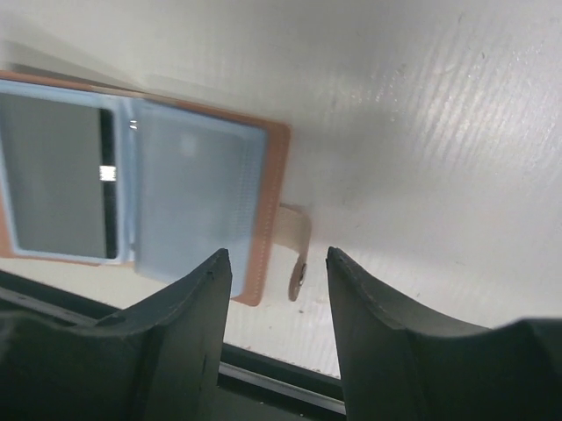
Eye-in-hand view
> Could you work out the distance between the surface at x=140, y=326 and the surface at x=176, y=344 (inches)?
0.4 inches
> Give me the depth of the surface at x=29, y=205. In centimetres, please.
18.9 centimetres
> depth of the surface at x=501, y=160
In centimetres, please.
14.0 centimetres
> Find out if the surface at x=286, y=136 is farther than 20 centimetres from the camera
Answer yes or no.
no
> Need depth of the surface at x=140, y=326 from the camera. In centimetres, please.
6.8 centimetres
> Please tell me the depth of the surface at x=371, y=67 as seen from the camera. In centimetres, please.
13.9 centimetres
